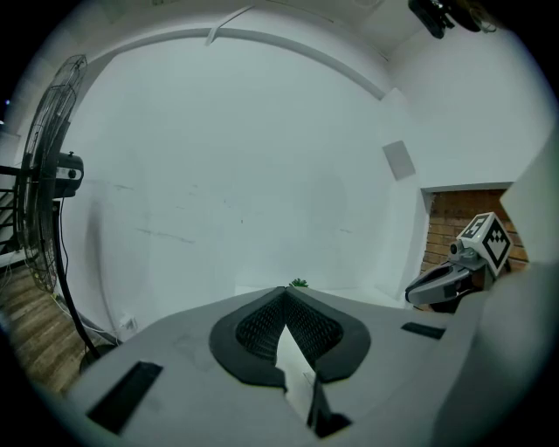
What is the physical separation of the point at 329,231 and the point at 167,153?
28.95 inches

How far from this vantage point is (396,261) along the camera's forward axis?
58.6 cm

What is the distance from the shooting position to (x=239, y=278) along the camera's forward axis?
18.48 inches

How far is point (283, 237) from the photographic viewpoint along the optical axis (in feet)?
1.663

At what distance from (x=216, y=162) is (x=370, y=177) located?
0.743m

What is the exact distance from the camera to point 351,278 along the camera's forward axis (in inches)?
24.19

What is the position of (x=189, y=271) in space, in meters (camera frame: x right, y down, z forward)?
(-0.342, 0.177, 0.418)

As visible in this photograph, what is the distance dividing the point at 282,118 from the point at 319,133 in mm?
178

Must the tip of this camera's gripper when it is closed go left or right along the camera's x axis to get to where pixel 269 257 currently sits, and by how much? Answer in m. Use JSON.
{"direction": "left", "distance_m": 0.056}

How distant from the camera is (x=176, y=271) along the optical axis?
0.403 m

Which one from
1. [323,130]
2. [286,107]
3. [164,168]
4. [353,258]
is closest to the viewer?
[164,168]

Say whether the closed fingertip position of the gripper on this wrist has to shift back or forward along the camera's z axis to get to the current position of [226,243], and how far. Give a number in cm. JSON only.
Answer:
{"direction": "forward", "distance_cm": 34.2}

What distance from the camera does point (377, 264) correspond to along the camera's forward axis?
66.6 centimetres

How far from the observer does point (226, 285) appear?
457 mm

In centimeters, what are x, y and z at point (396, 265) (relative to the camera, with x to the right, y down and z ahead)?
(63.5, 23.5, 58.0)

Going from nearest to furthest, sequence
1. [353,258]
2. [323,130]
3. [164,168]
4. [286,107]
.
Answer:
[164,168]
[286,107]
[323,130]
[353,258]

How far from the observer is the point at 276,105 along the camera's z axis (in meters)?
0.465

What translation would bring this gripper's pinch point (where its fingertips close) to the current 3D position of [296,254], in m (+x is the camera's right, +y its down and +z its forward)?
(0.051, 0.072, 0.415)

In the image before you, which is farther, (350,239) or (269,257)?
(350,239)

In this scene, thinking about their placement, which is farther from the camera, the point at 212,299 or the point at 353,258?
the point at 353,258

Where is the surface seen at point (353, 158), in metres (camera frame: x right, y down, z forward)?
(0.358, -0.329, 0.577)

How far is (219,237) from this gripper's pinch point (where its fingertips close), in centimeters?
40.6

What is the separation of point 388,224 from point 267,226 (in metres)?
0.718

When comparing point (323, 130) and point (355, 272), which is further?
point (355, 272)

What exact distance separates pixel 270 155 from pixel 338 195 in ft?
1.120

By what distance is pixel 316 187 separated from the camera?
53.2 centimetres

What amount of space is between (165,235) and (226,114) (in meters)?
0.522
